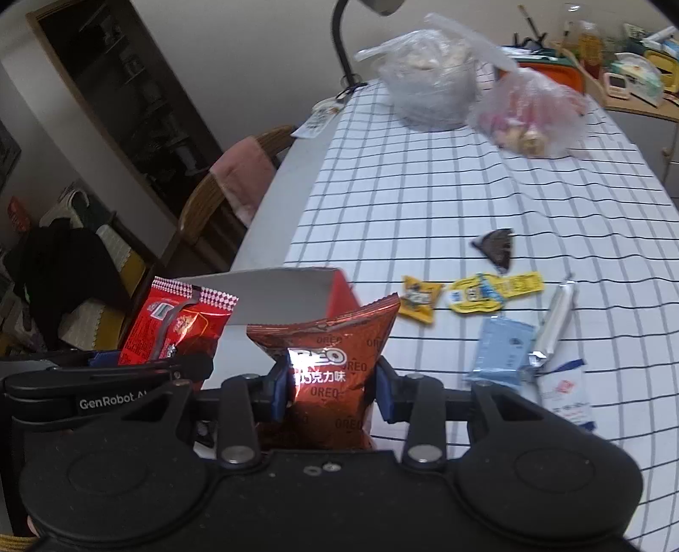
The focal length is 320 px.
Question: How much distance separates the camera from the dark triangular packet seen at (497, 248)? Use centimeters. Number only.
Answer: 35.3

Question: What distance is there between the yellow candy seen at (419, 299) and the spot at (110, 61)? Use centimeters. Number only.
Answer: 356.4

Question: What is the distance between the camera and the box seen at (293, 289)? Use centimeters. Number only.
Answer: 34.3

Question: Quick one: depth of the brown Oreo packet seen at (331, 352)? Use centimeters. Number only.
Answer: 12.0

